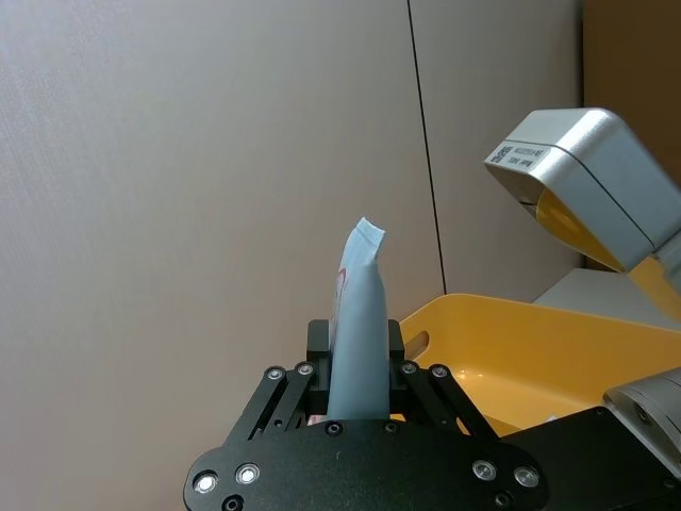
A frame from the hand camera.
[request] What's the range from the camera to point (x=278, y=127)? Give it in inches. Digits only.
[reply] 15.4
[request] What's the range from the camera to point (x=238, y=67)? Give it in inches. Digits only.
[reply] 14.1
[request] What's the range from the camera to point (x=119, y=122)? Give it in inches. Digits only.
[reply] 12.0
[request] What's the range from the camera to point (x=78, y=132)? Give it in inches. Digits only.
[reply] 11.4
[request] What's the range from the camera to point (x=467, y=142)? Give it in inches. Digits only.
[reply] 22.8
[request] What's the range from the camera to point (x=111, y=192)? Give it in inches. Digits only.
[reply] 12.1
